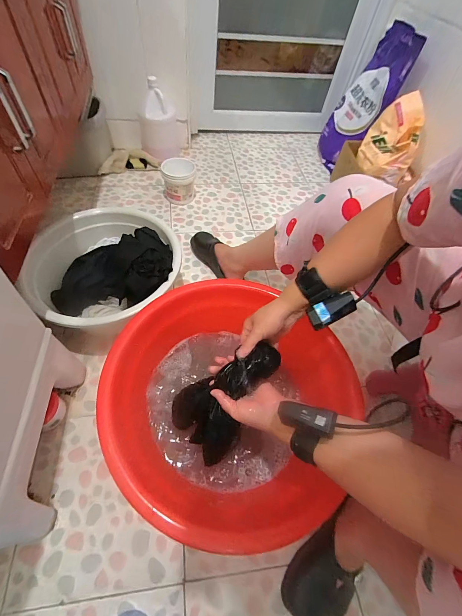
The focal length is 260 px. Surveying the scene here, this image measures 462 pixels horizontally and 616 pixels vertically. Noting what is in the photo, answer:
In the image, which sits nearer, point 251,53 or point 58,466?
point 58,466

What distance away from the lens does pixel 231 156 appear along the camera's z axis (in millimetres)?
1243

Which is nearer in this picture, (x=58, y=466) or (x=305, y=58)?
(x=58, y=466)

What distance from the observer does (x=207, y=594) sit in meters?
0.457

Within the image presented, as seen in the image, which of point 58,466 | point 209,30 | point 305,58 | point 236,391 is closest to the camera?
point 236,391

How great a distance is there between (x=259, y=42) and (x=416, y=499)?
1485mm

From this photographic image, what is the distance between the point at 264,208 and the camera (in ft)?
3.470

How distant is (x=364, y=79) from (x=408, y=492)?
1.428 metres

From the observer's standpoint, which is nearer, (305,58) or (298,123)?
(305,58)

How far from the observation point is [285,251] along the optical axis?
0.614 meters

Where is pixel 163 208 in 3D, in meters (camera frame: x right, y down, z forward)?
(-0.264, -0.382, 1.008)

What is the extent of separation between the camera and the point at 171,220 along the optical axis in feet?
3.196

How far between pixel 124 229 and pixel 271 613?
916mm

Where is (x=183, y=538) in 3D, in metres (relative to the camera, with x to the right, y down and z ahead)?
(-0.068, 0.324, 0.366)

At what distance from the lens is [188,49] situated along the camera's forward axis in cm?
105.4

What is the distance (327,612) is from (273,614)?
3.65 inches

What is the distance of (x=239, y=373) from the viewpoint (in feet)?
1.429

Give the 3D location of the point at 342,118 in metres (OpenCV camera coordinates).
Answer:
(0.462, -0.792, 1.146)

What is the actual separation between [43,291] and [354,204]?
76.7 centimetres

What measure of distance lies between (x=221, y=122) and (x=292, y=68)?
370mm

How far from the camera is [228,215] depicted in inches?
40.22

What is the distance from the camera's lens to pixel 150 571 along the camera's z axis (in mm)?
466

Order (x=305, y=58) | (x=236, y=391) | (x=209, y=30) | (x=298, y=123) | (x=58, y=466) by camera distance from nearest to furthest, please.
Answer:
(x=236, y=391)
(x=58, y=466)
(x=209, y=30)
(x=305, y=58)
(x=298, y=123)
